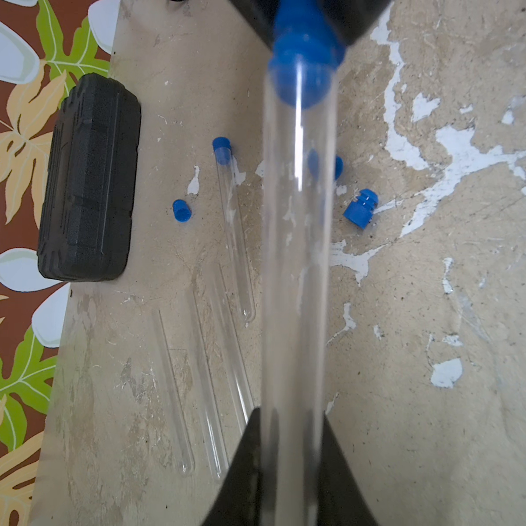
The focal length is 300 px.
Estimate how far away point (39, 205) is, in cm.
48.3
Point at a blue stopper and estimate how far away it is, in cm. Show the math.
Pixel: (360, 211)
Edges: (353, 222), (373, 192)
Apparent span = sqrt((373 - 353)**2 + (222 - 192)**2) = 36 px
True span ~ 2.1 cm
Depth = focal length * true span / apparent span = 300 * 2.1 / 36 = 17.5 cm
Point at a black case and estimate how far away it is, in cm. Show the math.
Pixel: (88, 205)
Edges: (79, 281), (103, 77)
Apparent span = sqrt((103 - 79)**2 + (281 - 77)**2) = 205 px
True span ~ 24.1 cm
Depth = focal length * true span / apparent span = 300 * 24.1 / 205 = 35.3 cm
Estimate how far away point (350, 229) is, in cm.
19.6
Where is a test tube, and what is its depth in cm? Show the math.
Pixel: (234, 232)
Edges: (219, 136), (247, 322)
Apparent span = sqrt((247 - 219)**2 + (322 - 136)**2) = 188 px
True span ~ 16.0 cm
Depth = focal length * true span / apparent span = 300 * 16.0 / 188 = 25.5 cm
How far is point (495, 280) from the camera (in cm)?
14.4
